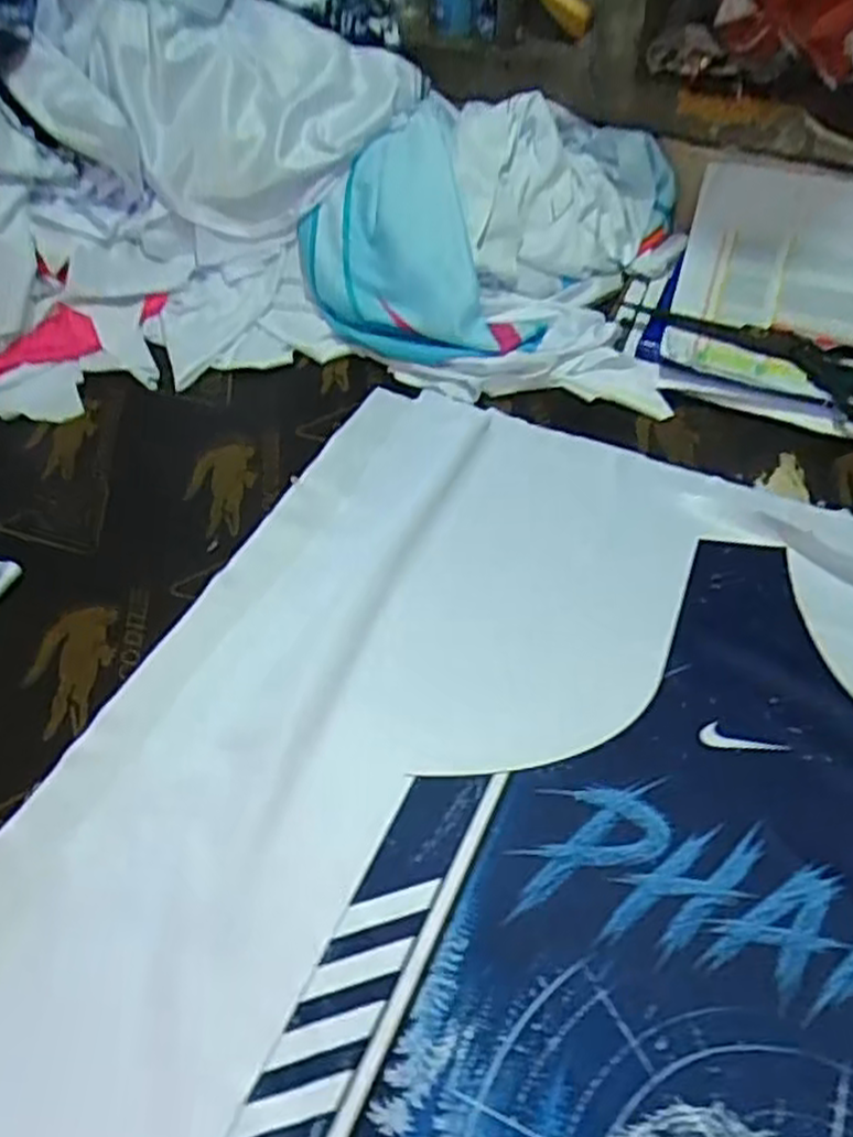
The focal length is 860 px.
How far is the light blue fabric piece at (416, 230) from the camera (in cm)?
83.2
